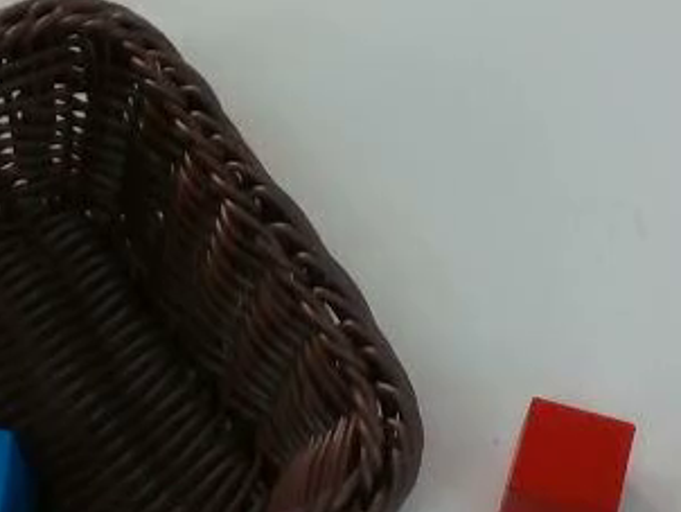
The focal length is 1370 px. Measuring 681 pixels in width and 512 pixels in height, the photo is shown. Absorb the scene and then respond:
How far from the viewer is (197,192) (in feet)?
1.26

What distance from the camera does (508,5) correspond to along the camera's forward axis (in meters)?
0.49

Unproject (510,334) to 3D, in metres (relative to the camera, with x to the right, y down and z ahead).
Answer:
(0.052, 0.024, 0.426)

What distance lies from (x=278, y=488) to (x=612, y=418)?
0.310ft

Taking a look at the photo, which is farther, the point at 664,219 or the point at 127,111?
the point at 664,219

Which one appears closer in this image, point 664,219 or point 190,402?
point 190,402

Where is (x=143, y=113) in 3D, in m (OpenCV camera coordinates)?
(-0.057, -0.041, 0.395)

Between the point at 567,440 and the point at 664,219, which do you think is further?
the point at 664,219

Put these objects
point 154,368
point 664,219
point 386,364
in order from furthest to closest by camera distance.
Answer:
point 664,219 > point 154,368 > point 386,364

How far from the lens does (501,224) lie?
445mm

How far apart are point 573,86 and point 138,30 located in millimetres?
157

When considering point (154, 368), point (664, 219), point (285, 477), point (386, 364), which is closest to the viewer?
point (386, 364)

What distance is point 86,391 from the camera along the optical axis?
40.3cm

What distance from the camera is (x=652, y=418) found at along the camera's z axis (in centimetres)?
41.4

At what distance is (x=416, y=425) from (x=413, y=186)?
0.13 metres

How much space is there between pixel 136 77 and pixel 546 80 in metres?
0.15

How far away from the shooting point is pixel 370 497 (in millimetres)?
327

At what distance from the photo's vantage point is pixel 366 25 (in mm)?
483

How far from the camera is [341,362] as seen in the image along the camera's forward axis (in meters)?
0.35

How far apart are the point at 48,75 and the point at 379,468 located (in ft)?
0.53

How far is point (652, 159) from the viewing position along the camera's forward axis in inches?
18.13

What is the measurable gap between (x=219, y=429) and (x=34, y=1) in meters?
0.14

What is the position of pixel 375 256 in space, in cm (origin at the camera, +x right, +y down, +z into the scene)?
(1.1, 0.0, 43.8)
